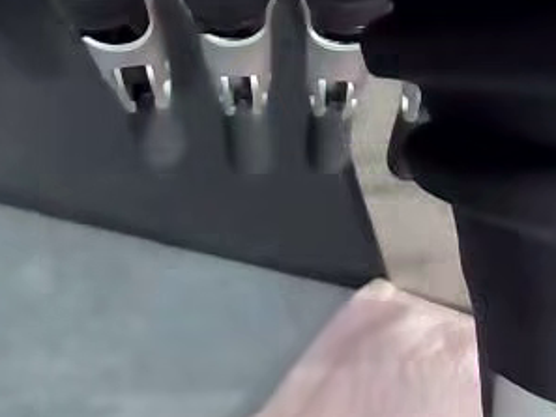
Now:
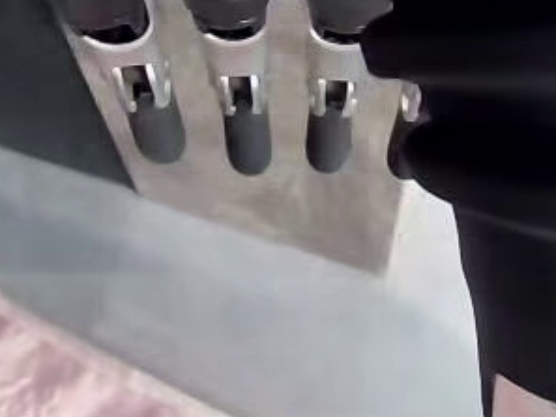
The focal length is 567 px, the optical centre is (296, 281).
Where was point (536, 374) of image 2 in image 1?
on the gripper
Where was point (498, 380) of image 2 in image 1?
on the gripper
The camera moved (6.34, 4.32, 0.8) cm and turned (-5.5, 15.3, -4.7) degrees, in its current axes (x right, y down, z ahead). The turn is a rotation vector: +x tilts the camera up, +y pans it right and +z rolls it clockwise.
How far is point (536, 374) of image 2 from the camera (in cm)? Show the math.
In image 1: it moves with the camera, so can't triangulate
Depth ≈ 7.3 cm
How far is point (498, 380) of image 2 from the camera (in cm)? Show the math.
In image 1: it moves with the camera, so can't triangulate
Depth ≈ 7.9 cm
